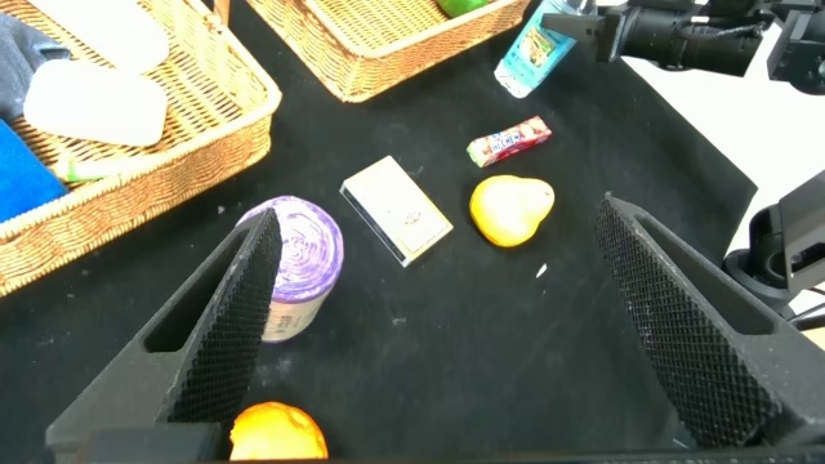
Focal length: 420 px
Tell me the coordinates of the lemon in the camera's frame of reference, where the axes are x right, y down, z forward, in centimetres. (10.1, -1.9, 40.0)
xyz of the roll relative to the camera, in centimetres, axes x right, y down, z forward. (-5.9, 1.9, 22.8)
